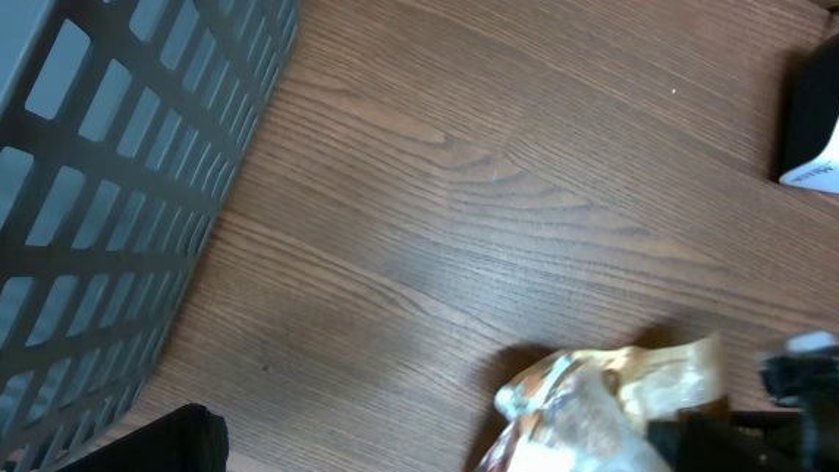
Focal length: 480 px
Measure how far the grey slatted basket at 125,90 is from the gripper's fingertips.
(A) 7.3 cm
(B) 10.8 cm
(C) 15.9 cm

C

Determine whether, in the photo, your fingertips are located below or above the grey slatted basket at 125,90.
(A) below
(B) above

A

